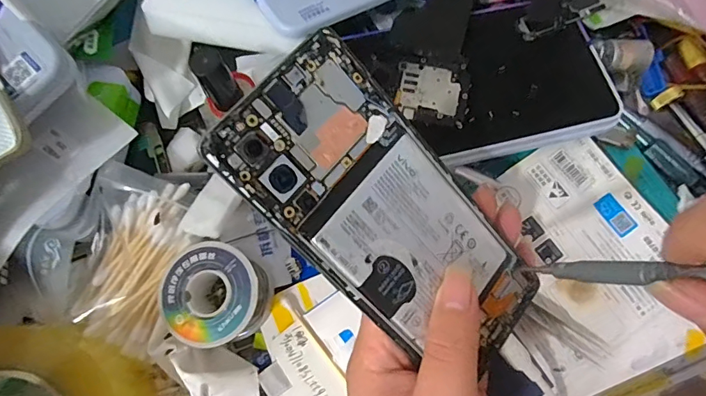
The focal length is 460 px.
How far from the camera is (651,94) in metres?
0.302

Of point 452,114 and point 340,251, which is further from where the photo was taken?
point 452,114

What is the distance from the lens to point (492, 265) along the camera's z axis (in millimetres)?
219

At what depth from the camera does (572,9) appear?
0.293m

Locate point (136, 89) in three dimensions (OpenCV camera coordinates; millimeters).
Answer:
(-136, -68, 287)

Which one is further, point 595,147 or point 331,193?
point 595,147

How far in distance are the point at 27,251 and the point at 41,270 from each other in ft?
0.039

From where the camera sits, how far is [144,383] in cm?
25.9

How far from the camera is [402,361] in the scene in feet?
0.660

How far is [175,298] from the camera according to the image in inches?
9.51

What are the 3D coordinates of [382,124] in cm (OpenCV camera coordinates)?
(1.3, -3.1, 19.4)

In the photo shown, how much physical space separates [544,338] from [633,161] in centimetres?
12.8

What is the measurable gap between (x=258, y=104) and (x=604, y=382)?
0.775 feet

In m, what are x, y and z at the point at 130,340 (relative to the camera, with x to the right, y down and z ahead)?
(-0.122, 0.078, 0.249)

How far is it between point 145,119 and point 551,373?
0.944 feet

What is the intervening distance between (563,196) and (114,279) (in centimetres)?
26.3

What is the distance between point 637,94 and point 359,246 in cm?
23.7

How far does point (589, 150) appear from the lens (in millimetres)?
281

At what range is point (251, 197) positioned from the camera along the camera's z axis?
0.561 ft

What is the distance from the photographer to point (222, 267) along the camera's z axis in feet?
0.789

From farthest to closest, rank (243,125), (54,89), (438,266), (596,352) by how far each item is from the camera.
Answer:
(596,352) → (54,89) → (438,266) → (243,125)

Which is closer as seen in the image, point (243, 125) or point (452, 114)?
point (243, 125)

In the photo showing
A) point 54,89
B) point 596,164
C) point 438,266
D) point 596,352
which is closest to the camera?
point 438,266
